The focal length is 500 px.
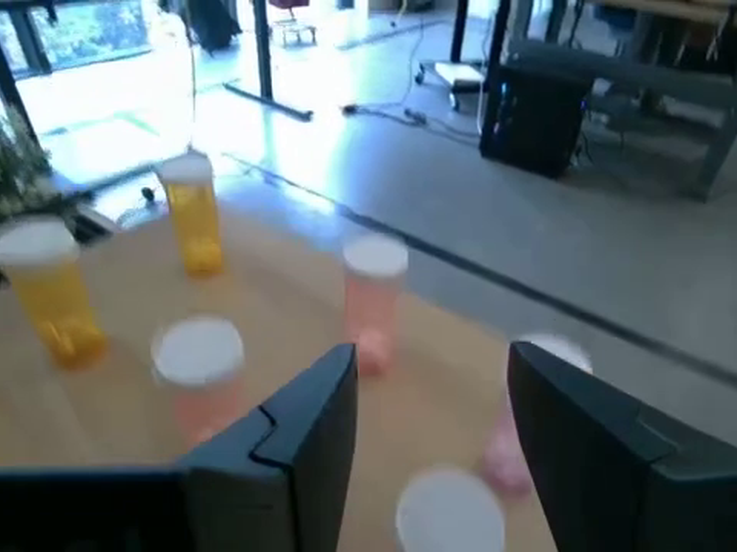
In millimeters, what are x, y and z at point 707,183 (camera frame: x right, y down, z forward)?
(1729, -475, 2436)

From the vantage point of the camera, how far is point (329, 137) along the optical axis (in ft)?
8.951

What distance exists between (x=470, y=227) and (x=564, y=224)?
0.442 meters

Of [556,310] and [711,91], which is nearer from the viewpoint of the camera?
[556,310]

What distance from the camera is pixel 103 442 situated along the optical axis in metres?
0.196

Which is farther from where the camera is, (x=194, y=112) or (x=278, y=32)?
(x=278, y=32)

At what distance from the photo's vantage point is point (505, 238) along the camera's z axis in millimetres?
2072

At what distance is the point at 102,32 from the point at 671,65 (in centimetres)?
330.5

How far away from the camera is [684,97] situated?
231.6cm

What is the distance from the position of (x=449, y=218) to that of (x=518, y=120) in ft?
2.458

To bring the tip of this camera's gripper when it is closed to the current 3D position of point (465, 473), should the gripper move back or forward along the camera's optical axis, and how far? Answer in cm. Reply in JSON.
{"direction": "forward", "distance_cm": 8.6}

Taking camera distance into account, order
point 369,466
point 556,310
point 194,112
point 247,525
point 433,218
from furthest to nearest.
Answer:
point 194,112 > point 433,218 > point 556,310 > point 369,466 > point 247,525

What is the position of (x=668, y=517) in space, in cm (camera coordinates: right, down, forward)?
(3.4, 2.7, 5.3)

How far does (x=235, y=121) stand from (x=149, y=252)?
272.6 cm

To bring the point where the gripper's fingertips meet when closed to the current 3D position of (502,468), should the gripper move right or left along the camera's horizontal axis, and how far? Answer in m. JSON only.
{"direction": "right", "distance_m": 0.038}

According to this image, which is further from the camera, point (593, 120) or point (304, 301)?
point (593, 120)

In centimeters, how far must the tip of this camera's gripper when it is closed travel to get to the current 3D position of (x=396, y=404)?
11.6

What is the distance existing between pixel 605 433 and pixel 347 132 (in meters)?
2.855

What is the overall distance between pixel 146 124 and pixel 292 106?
819 mm

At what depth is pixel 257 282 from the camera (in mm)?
275

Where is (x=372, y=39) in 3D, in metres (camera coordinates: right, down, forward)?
(0.037, -2.012, 4.210)

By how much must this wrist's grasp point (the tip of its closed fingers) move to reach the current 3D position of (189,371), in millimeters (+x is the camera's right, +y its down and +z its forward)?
(-69, 10, 42)

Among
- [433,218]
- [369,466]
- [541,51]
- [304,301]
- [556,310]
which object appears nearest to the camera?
[369,466]

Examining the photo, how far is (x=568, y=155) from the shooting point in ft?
8.116

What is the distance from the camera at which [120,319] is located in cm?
24.8

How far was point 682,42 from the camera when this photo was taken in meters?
2.393

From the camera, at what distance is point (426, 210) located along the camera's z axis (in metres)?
2.212
